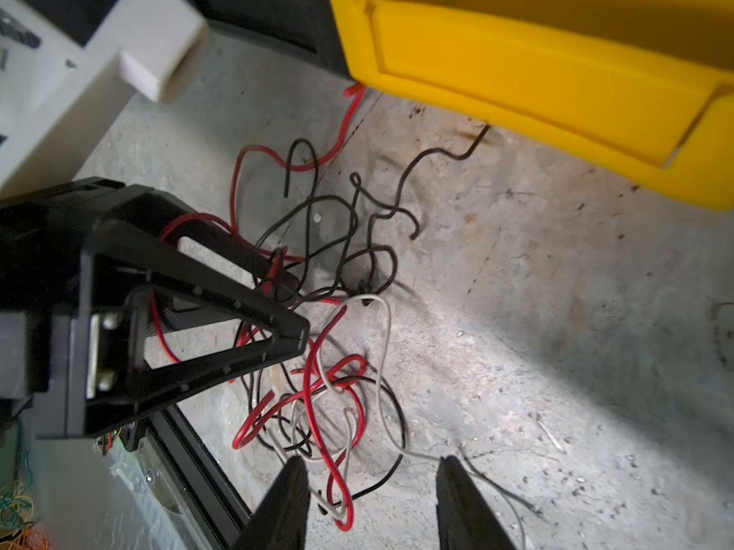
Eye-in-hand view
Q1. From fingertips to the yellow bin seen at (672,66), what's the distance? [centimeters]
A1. 11.2 cm.

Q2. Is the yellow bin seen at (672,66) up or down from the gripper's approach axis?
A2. Up.

